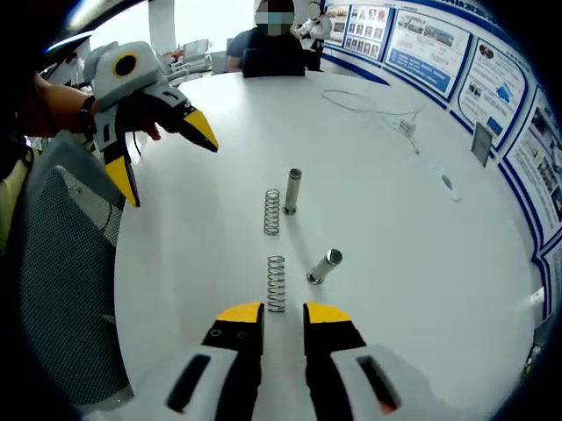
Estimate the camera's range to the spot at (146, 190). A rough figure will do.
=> 21 centimetres
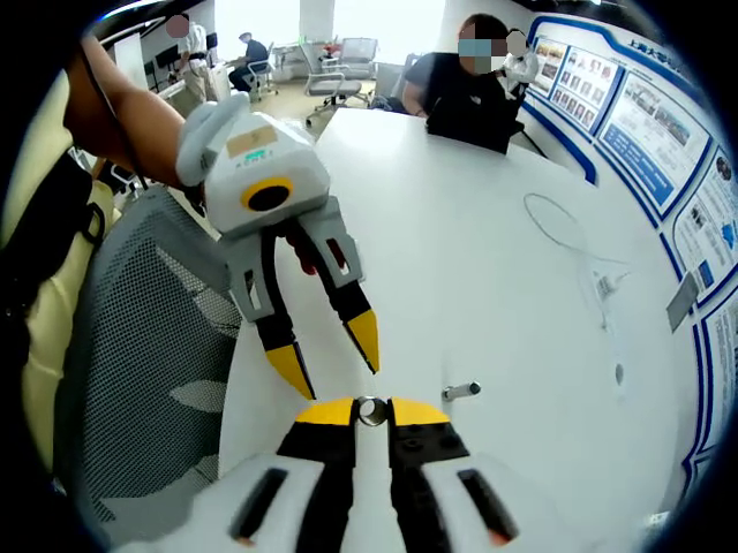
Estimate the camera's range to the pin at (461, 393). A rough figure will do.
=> 19 centimetres
